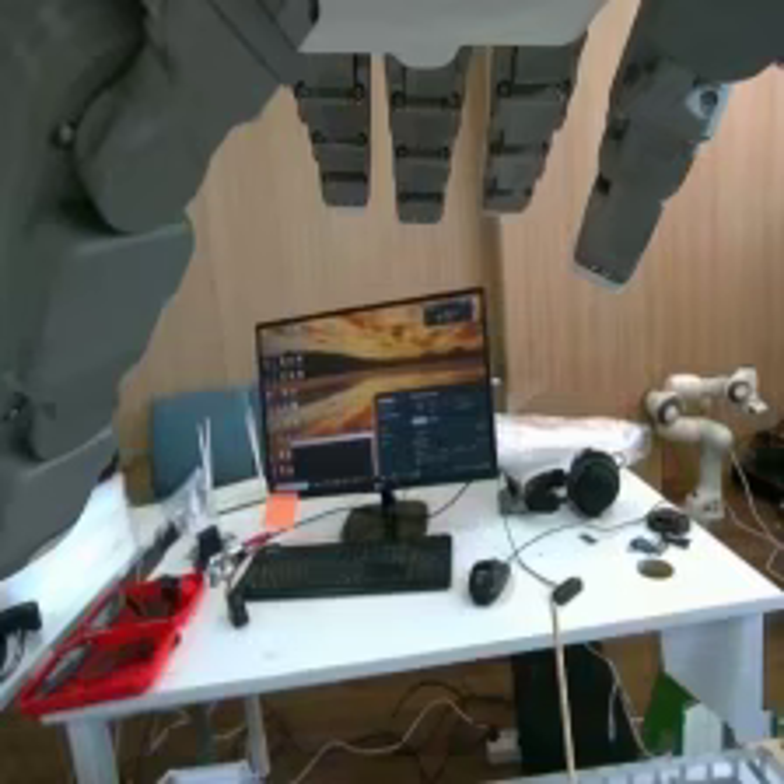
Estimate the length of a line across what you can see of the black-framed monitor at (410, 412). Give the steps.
Actual span: about 54.3 cm
Endpoints: (262, 423), (493, 407)
Apparent span = sqrt((493 - 262)^2 + (423 - 407)^2) = 232 px
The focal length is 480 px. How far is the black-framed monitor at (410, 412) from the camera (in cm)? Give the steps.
Distance = focal length * actual span / apparent span = 480 * 54.3 / 232 = 112.3 cm
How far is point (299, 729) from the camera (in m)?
1.745
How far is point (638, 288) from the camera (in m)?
2.642
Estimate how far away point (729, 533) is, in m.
2.477
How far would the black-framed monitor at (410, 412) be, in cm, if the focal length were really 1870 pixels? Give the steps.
Distance = focal length * actual span / apparent span = 1870 * 54.3 / 232 = 437.7 cm
